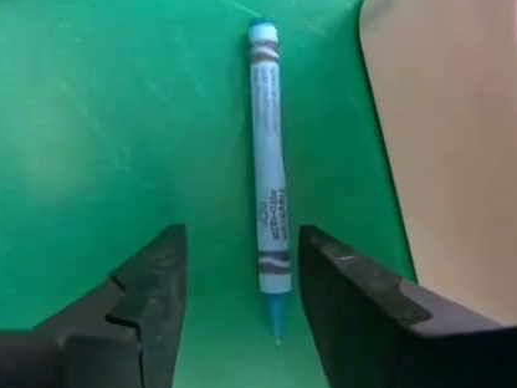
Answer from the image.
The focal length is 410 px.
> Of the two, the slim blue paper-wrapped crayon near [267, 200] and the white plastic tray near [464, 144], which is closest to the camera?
the white plastic tray
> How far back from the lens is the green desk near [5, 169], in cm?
11 cm
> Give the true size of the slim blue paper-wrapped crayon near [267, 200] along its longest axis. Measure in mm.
94 mm
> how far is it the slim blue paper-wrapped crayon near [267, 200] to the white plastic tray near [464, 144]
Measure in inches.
2 in
